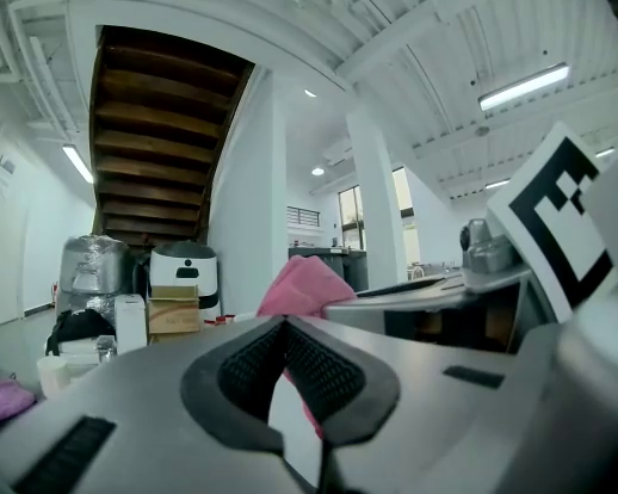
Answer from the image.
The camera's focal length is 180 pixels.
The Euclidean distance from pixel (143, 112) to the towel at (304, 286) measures 1.90 m.
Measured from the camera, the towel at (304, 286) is 0.15 m away.
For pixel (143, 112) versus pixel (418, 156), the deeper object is pixel (418, 156).
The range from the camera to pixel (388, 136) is 2.02 m.
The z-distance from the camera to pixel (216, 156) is 1.50 m.
